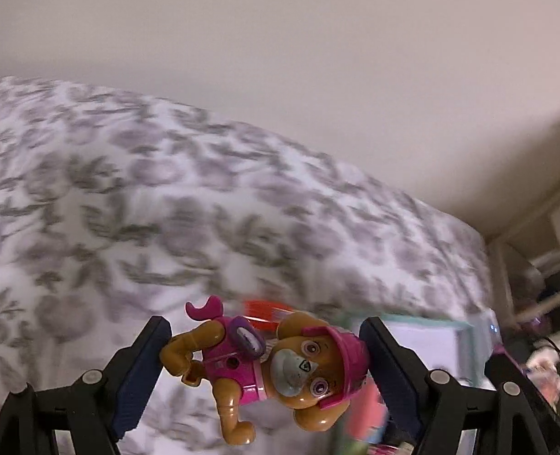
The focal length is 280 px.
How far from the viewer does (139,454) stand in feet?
0.511

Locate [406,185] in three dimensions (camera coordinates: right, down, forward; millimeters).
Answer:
(229, -78, 469)

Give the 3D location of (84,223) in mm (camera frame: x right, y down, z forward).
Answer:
(-206, -8, 245)

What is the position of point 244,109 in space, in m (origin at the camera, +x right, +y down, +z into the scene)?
(-0.051, -0.178, 0.394)

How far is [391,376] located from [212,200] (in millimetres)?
272

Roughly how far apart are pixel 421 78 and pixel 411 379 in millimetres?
394

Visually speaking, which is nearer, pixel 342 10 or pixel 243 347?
pixel 243 347

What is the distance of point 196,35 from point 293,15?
136mm

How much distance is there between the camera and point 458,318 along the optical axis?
355mm

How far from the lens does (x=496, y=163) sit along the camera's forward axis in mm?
388

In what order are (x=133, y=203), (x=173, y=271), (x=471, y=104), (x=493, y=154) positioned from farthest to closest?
(x=493, y=154) → (x=471, y=104) → (x=133, y=203) → (x=173, y=271)

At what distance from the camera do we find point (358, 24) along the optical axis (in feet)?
0.926

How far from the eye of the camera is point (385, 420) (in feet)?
0.728

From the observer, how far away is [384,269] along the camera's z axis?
1.140ft

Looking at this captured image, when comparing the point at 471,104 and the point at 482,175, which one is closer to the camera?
the point at 471,104

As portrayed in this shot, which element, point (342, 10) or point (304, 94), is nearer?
point (342, 10)

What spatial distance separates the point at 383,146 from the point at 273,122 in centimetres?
17.9

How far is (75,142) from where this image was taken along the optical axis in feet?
0.950

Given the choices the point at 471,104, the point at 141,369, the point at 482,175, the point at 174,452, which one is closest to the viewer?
the point at 141,369

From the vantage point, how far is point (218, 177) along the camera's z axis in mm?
333

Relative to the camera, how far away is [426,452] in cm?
4.2

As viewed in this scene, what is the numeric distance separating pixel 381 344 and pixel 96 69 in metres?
0.535

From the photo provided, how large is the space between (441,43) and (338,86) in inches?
6.57
